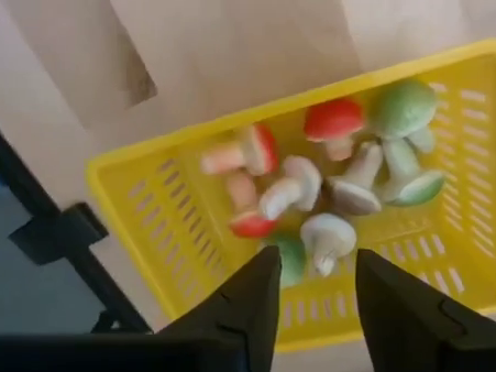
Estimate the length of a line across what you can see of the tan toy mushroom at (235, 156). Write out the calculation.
Real size ≈ 3.6 cm
Edge pixels: (203, 167), (275, 143)
Apparent size = √((275 − 203)² + (167 − 143)²) = 76 px
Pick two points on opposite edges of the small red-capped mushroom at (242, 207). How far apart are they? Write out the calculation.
Real size ≈ 3.4 cm
Edge pixels: (226, 179), (260, 237)
Apparent size = √((260 − 226)² + (237 − 179)²) = 67 px
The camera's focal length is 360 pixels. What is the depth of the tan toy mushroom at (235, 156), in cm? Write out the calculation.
Distance from the camera = focal length × real size ÷ apparent size = 360 × 3.6 ÷ 76 = 17.1 cm
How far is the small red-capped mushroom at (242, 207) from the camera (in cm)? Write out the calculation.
Distance from the camera = focal length × real size ÷ apparent size = 360 × 3.4 ÷ 67 = 18.3 cm
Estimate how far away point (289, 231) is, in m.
0.19
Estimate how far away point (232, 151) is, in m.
0.16
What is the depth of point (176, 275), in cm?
16.9
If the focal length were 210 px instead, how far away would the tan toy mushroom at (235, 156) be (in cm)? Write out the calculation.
Distance from the camera = focal length × real size ÷ apparent size = 210 × 3.6 ÷ 76 = 9.9 cm
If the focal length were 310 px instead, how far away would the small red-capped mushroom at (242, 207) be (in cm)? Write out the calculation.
Distance from the camera = focal length × real size ÷ apparent size = 310 × 3.4 ÷ 67 = 15.7 cm
